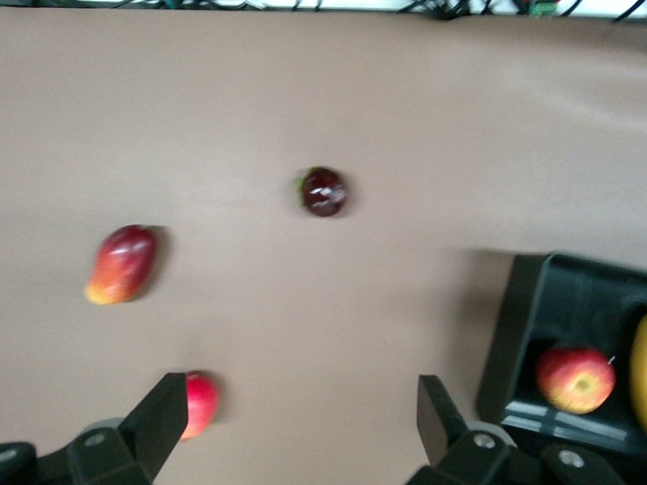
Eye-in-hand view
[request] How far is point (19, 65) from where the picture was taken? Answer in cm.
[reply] 54 cm
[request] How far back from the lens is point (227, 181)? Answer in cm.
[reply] 52 cm
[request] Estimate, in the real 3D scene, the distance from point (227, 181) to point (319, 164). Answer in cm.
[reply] 12 cm
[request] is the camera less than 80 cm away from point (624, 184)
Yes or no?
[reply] yes
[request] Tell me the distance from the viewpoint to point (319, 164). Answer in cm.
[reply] 51 cm
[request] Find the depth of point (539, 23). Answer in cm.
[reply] 47 cm
